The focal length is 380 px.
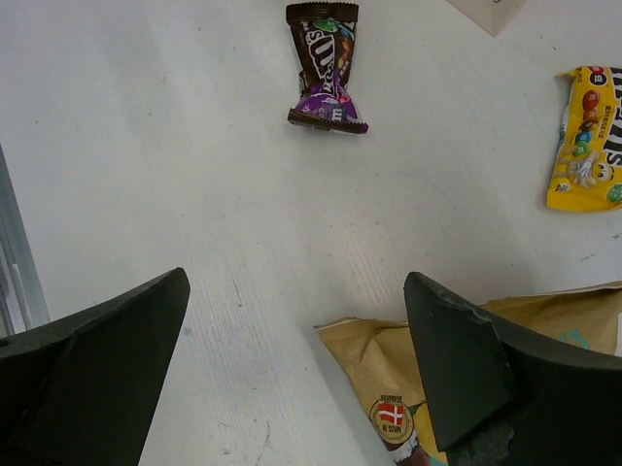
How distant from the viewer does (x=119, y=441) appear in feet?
0.32

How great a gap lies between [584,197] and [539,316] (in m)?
0.14

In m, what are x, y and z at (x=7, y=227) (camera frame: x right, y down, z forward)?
(-0.263, -0.010, 0.326)

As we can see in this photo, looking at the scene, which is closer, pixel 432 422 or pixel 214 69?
pixel 432 422

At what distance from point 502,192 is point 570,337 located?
154 millimetres

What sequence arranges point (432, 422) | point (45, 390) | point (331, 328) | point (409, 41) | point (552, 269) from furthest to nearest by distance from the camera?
point (409, 41) → point (552, 269) → point (331, 328) → point (432, 422) → point (45, 390)

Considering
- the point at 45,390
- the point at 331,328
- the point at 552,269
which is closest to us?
the point at 45,390

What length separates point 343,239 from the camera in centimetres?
31.5

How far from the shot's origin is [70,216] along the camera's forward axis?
0.32 m

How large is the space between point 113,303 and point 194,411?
0.764 feet

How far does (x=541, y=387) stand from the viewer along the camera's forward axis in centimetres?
6.3

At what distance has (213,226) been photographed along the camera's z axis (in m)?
0.32

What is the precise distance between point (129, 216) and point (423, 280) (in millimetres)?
273

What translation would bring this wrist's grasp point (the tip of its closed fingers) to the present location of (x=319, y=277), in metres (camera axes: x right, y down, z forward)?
(0.013, 0.015, 0.162)

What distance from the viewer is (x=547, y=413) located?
0.201 feet

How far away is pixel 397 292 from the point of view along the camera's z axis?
0.31m

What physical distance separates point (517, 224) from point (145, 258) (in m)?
0.31

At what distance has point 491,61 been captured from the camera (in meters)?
0.33

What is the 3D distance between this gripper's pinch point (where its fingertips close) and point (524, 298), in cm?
15.2

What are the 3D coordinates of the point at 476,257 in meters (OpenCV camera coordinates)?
(0.135, 0.015, 0.310)

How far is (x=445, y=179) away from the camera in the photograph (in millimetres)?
318

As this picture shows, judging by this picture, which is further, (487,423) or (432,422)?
(432,422)

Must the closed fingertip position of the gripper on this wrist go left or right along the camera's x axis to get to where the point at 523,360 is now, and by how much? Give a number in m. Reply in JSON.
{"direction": "right", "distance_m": 0.045}

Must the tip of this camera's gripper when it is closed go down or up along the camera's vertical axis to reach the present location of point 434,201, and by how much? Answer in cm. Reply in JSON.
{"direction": "up", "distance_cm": 4.8}

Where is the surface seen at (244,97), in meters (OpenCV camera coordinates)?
(-0.058, -0.123, 0.331)

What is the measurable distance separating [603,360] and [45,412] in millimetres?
103

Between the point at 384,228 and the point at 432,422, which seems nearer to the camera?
the point at 432,422
